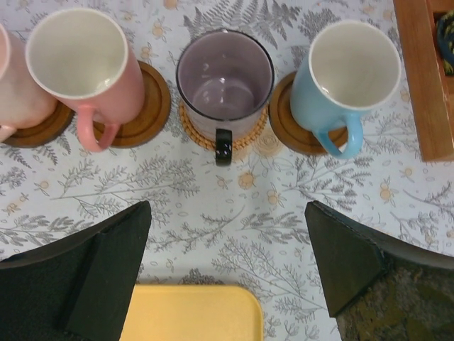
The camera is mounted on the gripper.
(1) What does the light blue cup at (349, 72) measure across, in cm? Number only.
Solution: 7.5
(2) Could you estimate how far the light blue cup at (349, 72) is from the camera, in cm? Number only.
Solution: 28.8
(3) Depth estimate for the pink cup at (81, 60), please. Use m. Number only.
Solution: 0.276
